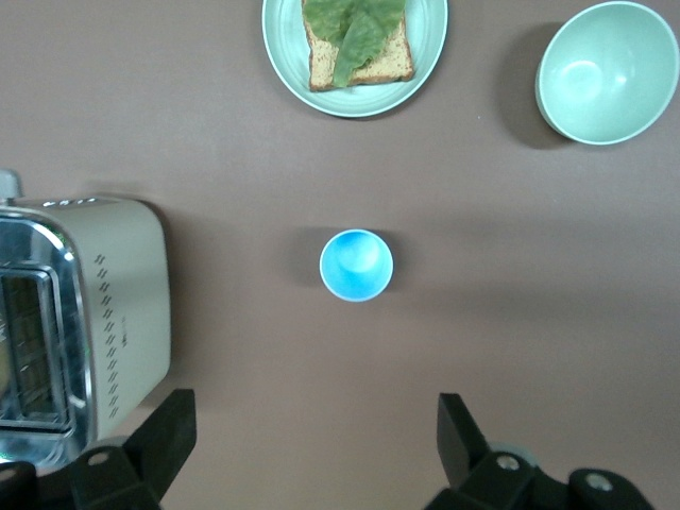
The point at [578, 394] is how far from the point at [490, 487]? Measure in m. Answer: ~0.54 m
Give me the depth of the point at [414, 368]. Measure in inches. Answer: ~21 in
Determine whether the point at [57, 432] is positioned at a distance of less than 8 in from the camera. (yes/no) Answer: No
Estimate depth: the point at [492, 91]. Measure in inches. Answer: ~18 in
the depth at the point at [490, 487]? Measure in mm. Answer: ~95 mm
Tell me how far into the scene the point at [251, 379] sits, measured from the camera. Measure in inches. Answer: ~22 in
